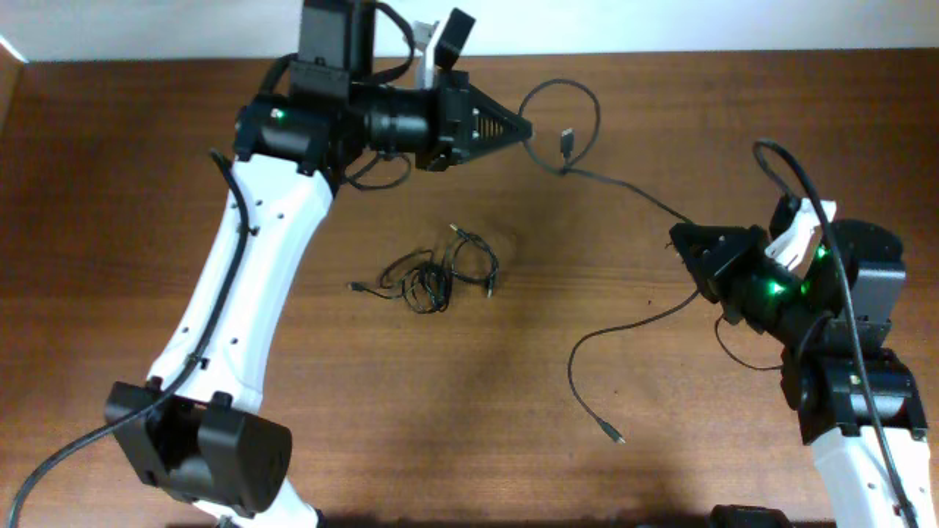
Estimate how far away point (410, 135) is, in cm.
58.2
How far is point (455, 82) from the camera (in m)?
0.569
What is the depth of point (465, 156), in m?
0.599
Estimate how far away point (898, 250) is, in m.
0.518
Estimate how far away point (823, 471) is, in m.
0.509
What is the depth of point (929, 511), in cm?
45.5
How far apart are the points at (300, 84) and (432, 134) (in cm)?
11.7
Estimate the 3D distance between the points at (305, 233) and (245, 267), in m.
0.062
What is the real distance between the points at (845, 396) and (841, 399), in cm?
0.5
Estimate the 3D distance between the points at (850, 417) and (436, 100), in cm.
40.3
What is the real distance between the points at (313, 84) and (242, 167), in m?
0.099
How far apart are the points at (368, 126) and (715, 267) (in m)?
0.335
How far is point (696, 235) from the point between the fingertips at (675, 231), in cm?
2.7
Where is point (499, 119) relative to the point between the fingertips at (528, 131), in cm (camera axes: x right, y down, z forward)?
-2.8, -1.0, -0.5
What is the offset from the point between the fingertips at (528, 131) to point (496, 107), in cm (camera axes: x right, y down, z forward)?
-3.1, -1.8, -1.8
